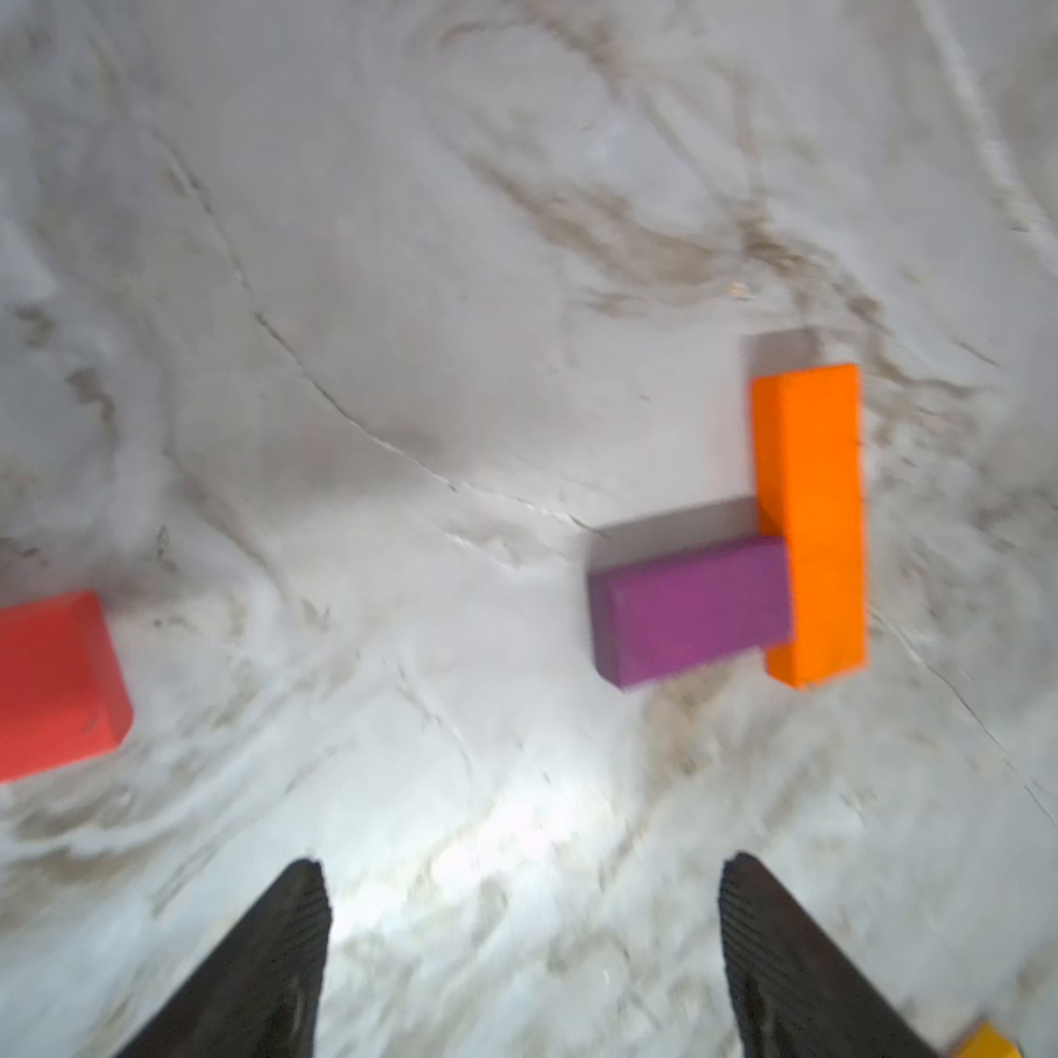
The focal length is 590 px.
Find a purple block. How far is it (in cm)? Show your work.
Pixel: (680, 611)
Edge pixels: (593, 633), (790, 589)
Apparent size = √((790 − 593)² + (633 − 589)²) = 202 px
Actual size ≈ 5.7 cm
Distance from the camera = focal length × actual size / apparent size = 590 × 5.7 / 202 = 16.6 cm
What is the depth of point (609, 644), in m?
0.15
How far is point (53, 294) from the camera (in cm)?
11.0
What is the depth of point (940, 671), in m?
0.21
